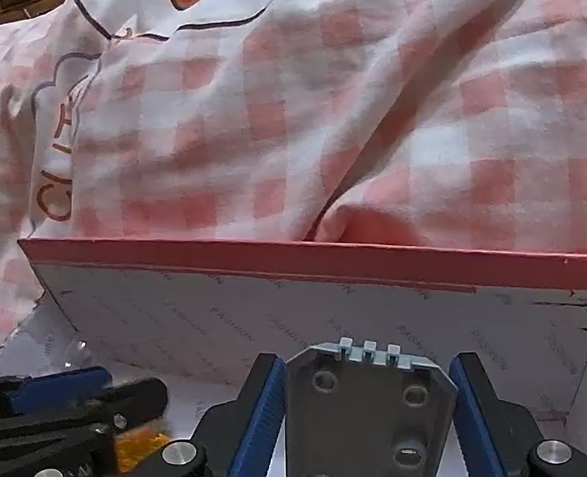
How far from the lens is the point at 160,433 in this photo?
0.636 feet

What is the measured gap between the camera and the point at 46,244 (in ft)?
0.696

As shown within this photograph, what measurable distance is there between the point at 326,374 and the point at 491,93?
0.114 m

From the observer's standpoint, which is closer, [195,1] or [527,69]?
[527,69]

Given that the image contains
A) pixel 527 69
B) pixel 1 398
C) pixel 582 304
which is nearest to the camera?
pixel 582 304

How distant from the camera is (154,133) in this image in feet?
0.683

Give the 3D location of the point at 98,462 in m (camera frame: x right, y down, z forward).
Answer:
(-0.061, 0.065, 0.116)

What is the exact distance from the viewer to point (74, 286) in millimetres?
227

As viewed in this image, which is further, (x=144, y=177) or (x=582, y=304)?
(x=144, y=177)

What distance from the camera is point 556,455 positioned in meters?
0.064

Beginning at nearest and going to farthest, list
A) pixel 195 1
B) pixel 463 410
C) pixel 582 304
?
pixel 463 410, pixel 582 304, pixel 195 1

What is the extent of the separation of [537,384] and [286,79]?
0.161 m

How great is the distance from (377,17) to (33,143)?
226 millimetres

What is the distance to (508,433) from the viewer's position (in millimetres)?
73

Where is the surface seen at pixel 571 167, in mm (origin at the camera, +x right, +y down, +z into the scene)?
(97, -26, 139)

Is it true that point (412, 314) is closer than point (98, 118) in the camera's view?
Yes

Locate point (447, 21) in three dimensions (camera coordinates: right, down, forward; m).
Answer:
(0.057, -0.085, 0.156)

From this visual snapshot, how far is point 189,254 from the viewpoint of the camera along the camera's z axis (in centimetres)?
17.5

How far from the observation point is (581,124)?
0.137 m

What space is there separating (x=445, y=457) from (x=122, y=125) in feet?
0.699

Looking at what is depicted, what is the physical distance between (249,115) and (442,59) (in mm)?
84

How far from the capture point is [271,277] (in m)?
0.165

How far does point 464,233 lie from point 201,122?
12.4 cm
